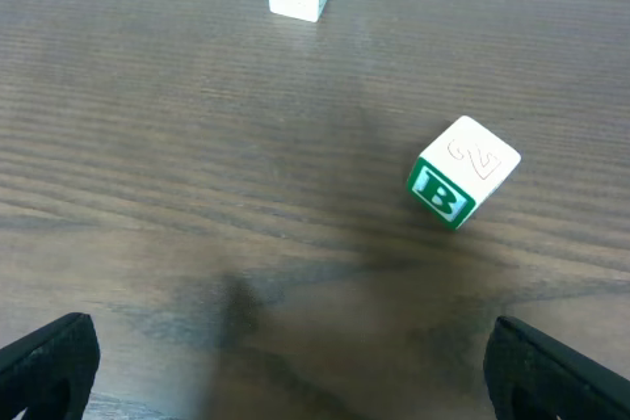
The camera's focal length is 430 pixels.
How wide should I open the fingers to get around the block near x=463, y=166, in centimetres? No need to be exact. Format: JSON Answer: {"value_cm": 4}
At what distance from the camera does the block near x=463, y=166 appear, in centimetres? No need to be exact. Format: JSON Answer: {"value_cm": 17}
